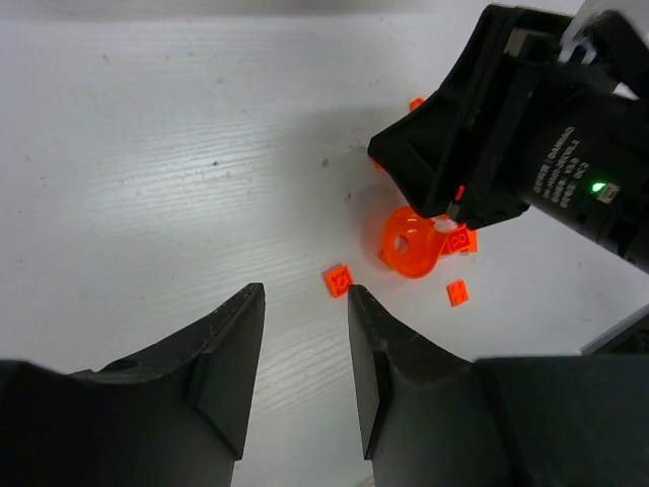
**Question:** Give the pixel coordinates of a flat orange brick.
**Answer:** (338, 280)

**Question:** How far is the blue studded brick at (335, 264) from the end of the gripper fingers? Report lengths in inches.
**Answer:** I don't see any blue studded brick in this image.

